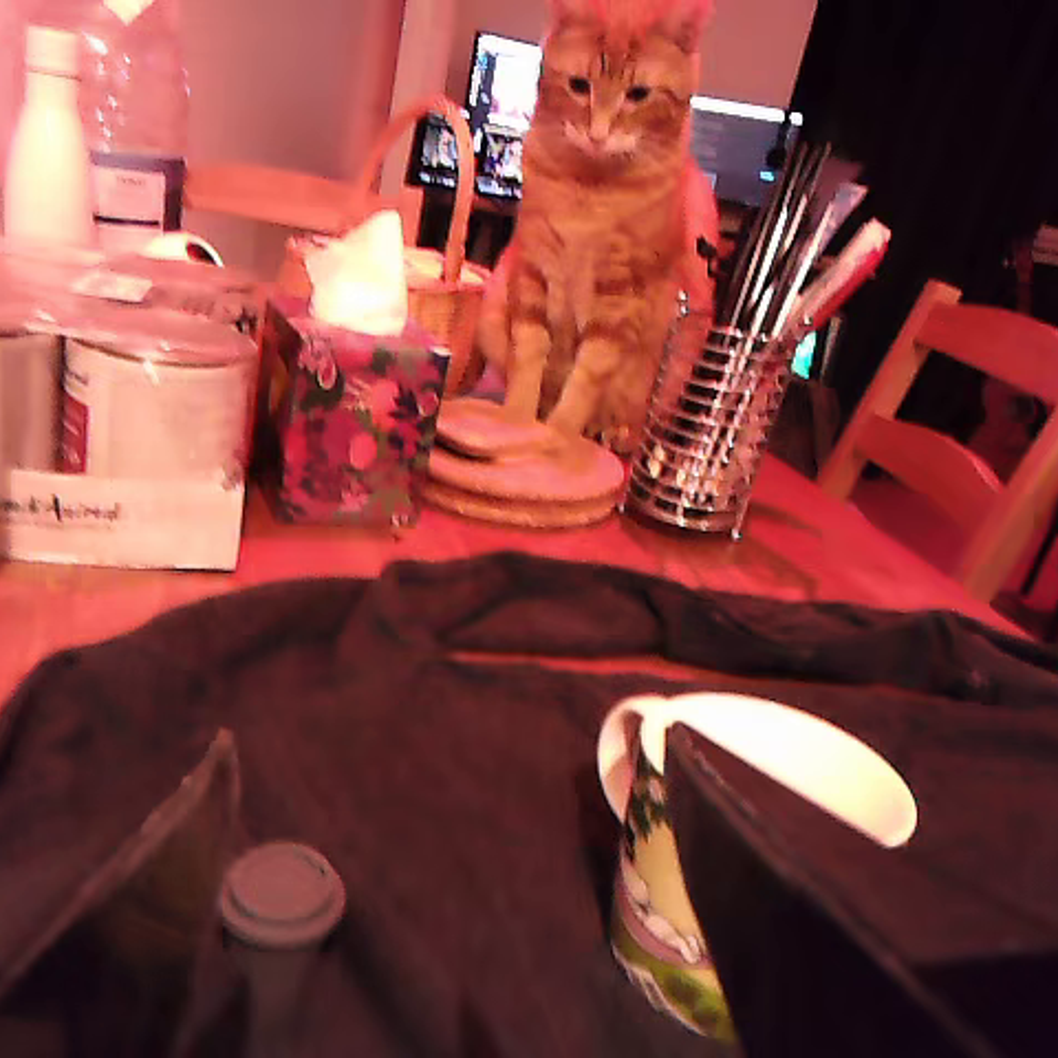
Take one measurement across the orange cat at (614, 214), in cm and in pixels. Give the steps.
Physical span ≈ 13.6 cm
Edge pixels: (523, 193), (693, 232)
Apparent span = √((693 − 523)² + (232 − 193)²) = 174 px
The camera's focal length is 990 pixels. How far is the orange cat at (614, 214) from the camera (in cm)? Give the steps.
Distance from the camera = focal length × physical span ÷ apparent span = 990 × 13.6 ÷ 174 = 77.4 cm
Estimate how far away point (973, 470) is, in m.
0.939
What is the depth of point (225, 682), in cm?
42.7
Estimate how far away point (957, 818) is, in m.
0.433
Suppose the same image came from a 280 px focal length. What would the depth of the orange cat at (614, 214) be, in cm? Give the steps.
Distance from the camera = focal length × physical span ÷ apparent span = 280 × 13.6 ÷ 174 = 21.9 cm
